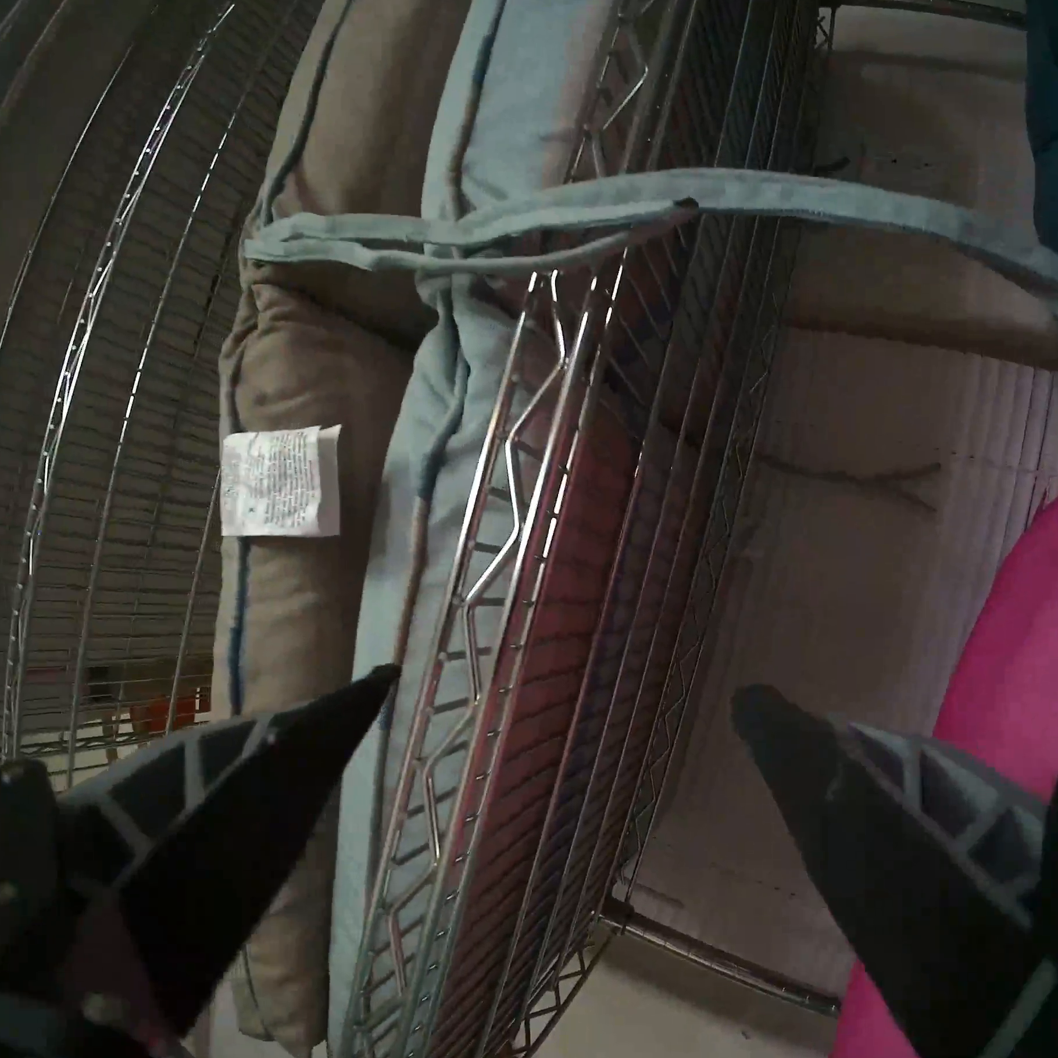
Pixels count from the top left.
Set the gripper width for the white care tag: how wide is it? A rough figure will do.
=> about 48 mm
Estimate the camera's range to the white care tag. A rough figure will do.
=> about 251 mm
